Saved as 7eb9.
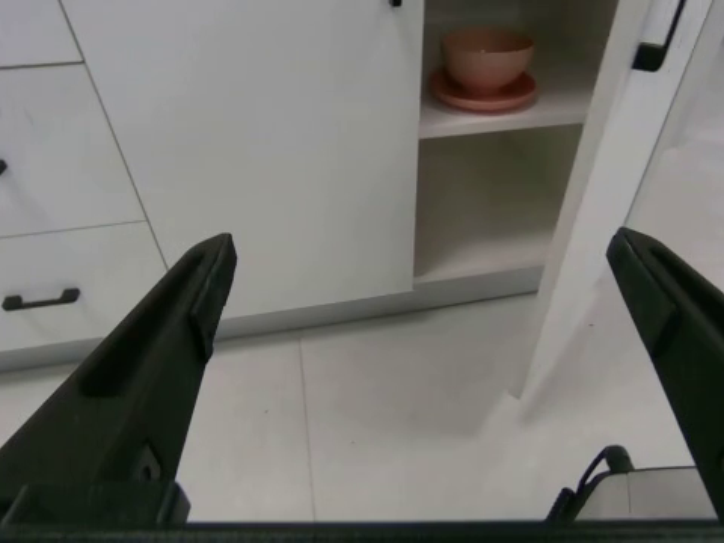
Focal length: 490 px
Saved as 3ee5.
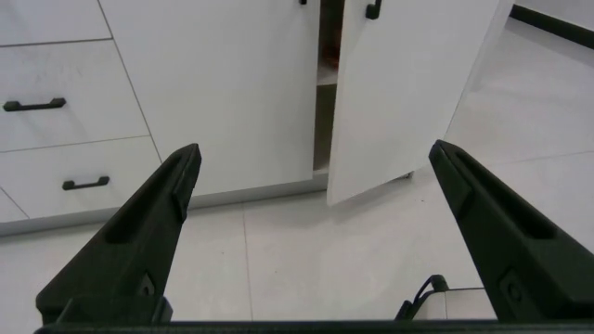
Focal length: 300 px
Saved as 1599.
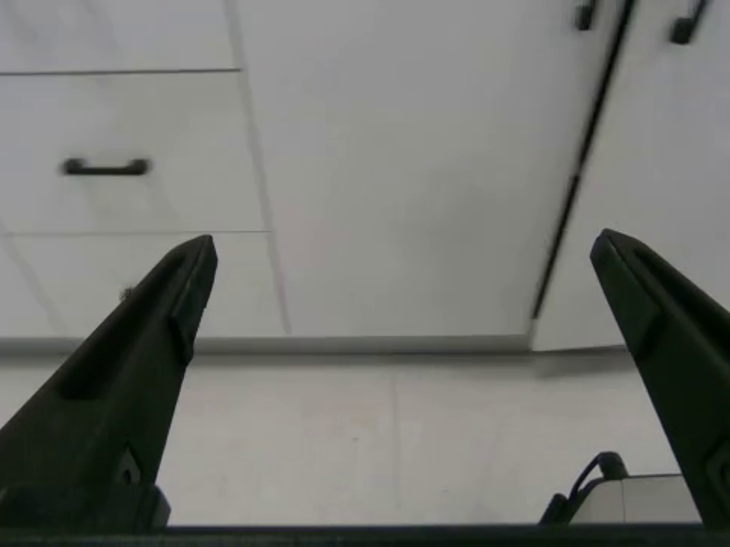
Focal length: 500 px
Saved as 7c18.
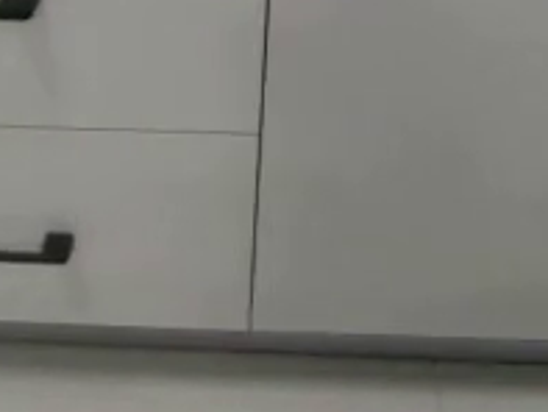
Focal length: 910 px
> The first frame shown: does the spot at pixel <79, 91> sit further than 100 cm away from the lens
Nope.
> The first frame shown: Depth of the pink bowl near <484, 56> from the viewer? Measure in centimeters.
71.0 cm.
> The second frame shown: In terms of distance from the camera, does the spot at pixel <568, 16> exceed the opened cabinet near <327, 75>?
Yep.
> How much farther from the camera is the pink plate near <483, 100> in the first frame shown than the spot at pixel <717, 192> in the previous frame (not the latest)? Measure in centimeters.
12.4 cm.
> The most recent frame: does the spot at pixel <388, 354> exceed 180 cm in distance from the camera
Nope.
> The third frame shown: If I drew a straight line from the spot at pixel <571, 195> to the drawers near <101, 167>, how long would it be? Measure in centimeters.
57.8 cm.
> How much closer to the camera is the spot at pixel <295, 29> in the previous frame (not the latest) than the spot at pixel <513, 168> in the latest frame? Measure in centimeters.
10.2 cm.
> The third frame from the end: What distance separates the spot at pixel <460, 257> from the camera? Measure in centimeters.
81.7 cm.
